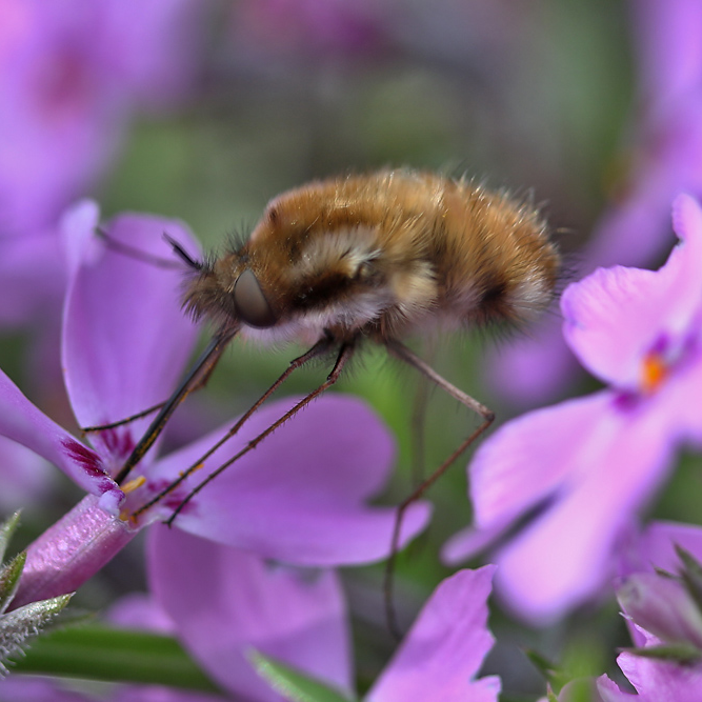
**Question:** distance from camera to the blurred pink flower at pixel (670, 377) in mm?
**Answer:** 49 mm

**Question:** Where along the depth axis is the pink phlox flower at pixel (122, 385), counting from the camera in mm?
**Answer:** 51 mm

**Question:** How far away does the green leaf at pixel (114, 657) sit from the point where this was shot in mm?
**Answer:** 48 mm

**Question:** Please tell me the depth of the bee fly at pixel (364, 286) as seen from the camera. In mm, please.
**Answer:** 48 mm

